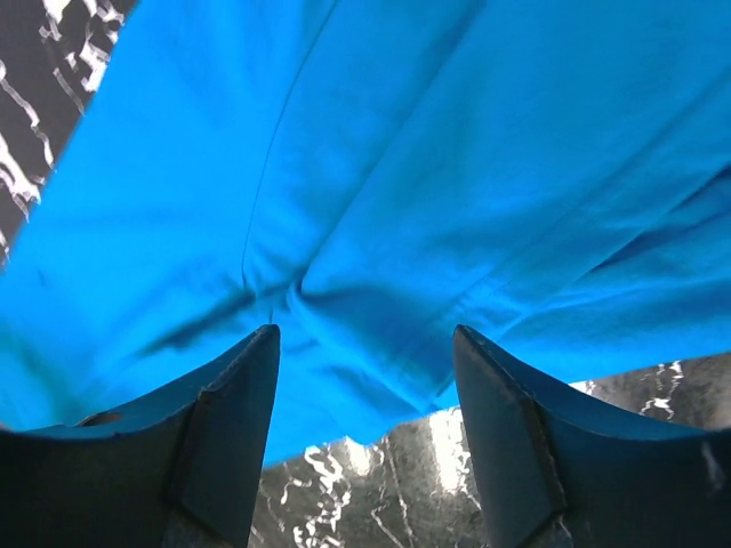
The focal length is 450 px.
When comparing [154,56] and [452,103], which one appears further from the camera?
[154,56]

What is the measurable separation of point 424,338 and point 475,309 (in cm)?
2.9

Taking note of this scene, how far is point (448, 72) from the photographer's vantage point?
0.150 m

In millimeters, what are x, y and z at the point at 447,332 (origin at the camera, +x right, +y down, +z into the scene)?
(34, 24, 199)

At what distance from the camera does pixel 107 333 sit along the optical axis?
11.36 inches

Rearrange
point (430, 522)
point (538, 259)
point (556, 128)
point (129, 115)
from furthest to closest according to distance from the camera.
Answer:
point (430, 522) > point (129, 115) > point (538, 259) > point (556, 128)

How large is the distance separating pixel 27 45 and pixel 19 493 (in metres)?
0.238

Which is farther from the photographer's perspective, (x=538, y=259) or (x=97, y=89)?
(x=97, y=89)

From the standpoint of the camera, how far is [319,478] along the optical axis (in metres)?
0.312

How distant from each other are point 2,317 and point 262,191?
0.262m

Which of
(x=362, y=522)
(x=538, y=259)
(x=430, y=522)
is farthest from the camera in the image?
(x=362, y=522)

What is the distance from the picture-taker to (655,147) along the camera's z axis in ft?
0.470

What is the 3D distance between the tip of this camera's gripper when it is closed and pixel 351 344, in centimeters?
6.4

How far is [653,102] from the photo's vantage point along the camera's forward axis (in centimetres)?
13.7

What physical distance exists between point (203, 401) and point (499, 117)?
127 mm

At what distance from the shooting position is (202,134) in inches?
7.50

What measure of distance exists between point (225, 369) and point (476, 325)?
11.6 cm

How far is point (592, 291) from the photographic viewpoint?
0.549 ft

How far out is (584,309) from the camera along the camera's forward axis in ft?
0.571

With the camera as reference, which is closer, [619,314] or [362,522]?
[619,314]

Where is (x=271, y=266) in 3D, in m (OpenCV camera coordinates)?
(-0.048, -0.006, 0.217)

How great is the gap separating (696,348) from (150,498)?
18.5 cm

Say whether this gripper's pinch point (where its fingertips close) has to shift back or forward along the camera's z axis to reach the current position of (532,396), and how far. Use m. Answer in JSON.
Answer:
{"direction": "back", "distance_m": 0.062}

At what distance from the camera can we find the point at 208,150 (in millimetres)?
195

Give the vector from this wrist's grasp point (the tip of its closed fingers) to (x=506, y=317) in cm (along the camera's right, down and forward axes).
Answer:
(5.7, -0.4, 3.2)

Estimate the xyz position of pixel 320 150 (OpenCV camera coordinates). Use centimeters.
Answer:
(-2.0, -5.2, 17.9)

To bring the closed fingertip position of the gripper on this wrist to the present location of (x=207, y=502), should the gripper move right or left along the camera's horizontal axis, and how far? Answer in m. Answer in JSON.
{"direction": "left", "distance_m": 0.030}
